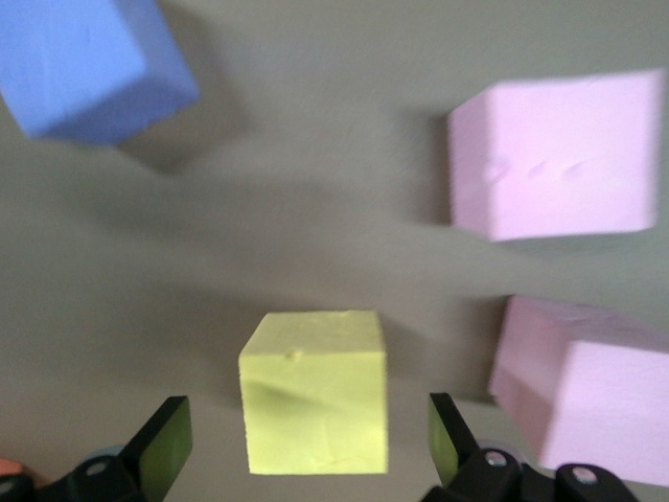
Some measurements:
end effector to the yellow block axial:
0.011m.
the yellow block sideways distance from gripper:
0.001m right.
